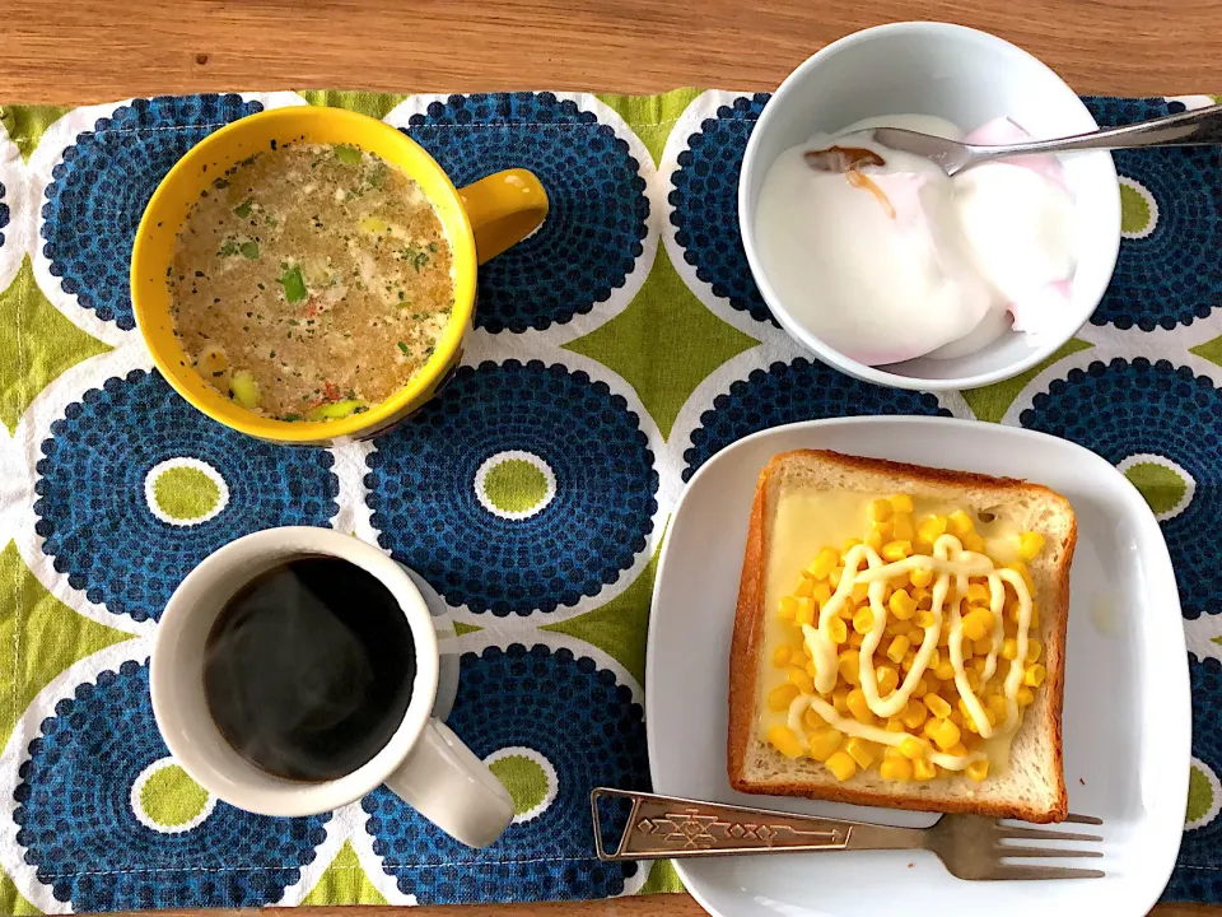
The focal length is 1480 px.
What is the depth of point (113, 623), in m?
0.541
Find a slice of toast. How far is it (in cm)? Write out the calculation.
Pixel: (1052, 600)
Opposite edges: (833, 452), (978, 814)
Size in the image = √((978 - 833)² + (814 - 452)²) = 390 px
Real size ≈ 13.9 cm
Depth = focal length · real size / size in the image = 1480 · 13.9 / 390 = 52.7 cm
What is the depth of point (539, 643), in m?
0.544
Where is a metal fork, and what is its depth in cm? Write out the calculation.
Pixel: (826, 833)
Opposite edges: (597, 822), (1101, 852)
Size in the image = √((1101 - 597)² + (852 - 822)²) = 505 px
Real size ≈ 17.6 cm
Depth = focal length · real size / size in the image = 1480 · 17.6 / 505 = 51.6 cm
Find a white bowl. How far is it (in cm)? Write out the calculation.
Pixel: (960, 99)
Opposite edges: (834, 42), (1078, 325)
Size in the image = √((1078 - 834)² + (325 - 42)²) = 374 px
Real size ≈ 12.9 cm
Depth = focal length · real size / size in the image = 1480 · 12.9 / 374 = 51.0 cm
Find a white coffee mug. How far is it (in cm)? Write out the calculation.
Pixel: (395, 766)
Opposite edges: (168, 605), (507, 824)
Size in the image = √((507 - 168)² + (824 - 605)²) = 404 px
Real size ≈ 12.6 cm
Depth = focal length · real size / size in the image = 1480 · 12.6 / 404 = 46.2 cm
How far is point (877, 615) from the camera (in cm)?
50.8
